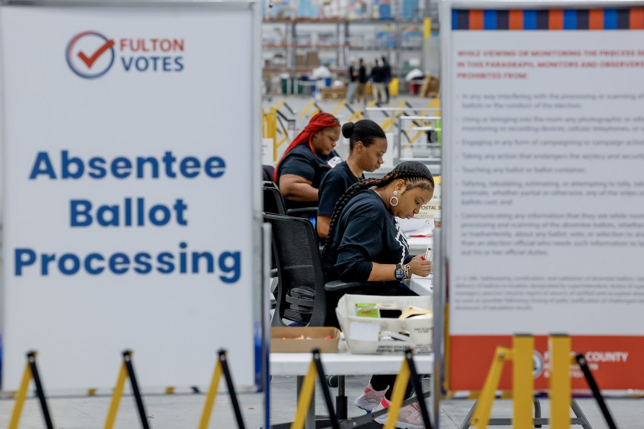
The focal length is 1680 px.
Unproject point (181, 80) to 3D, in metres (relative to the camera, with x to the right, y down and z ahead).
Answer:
(-0.34, -0.33, 4.13)

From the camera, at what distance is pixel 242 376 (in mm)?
4281

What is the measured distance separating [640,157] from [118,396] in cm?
143

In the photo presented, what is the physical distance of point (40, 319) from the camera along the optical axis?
4.20 meters

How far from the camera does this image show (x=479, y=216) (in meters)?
4.15

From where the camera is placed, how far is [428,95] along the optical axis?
200 ft

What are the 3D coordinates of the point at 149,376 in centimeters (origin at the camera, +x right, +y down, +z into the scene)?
(-44, 41, 426)

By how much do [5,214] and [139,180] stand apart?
336 millimetres

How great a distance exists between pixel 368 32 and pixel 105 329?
6591cm

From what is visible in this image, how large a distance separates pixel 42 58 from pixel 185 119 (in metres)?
0.38

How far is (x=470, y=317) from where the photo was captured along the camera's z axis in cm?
422

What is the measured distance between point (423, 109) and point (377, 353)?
1684 cm

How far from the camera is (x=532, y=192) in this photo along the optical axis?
4.15m

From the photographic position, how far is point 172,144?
4.15 metres

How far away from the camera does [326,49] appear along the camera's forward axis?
227 ft

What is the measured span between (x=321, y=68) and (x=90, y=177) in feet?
194

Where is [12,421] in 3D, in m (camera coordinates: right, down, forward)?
(-0.78, 0.52, 4.21)

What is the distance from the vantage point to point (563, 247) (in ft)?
13.7
